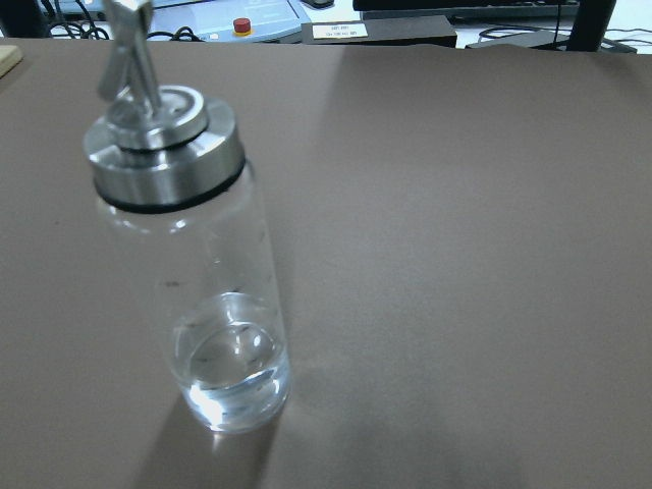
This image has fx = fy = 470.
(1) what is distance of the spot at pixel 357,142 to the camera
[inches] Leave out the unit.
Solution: 17.4
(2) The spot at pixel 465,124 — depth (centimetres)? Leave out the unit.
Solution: 45.9
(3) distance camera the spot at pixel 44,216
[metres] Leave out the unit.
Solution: 0.379
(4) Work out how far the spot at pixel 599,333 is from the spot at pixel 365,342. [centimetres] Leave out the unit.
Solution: 14.4
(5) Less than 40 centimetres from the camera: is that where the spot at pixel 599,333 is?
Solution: yep
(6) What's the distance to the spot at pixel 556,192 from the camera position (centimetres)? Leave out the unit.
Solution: 38.4
